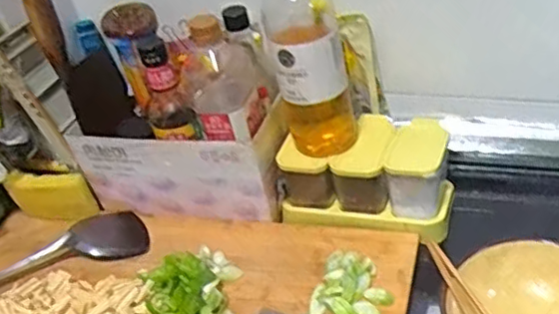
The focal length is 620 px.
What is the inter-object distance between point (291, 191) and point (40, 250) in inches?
12.00

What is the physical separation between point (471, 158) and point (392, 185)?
16.1 centimetres

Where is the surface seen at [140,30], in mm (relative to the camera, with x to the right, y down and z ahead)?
(-156, -145, 782)

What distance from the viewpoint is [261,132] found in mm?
773

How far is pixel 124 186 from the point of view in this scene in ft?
2.73

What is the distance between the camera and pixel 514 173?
0.81 meters

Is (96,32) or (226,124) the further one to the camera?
(96,32)

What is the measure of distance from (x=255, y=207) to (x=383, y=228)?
16.5 cm

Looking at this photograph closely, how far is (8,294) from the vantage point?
73.4 cm

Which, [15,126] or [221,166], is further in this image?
[15,126]

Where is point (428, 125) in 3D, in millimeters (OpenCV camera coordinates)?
(185, -40, 760)

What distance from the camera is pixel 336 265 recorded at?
27.65 inches

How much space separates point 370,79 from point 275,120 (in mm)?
141

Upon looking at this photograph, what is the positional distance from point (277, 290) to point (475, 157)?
32.8cm

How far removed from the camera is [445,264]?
0.62 metres

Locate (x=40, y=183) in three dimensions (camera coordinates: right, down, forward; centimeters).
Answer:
(-28.8, 3.6, 83.0)

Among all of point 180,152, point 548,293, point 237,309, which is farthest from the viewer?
point 180,152

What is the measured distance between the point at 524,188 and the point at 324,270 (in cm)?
31.8

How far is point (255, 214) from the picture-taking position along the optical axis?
0.81 meters

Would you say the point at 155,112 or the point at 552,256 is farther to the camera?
the point at 155,112

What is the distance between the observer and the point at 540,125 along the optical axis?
2.563 feet

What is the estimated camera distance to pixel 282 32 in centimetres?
71.8

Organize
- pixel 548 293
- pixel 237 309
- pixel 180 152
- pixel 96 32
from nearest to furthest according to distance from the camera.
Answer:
pixel 548 293, pixel 237 309, pixel 180 152, pixel 96 32
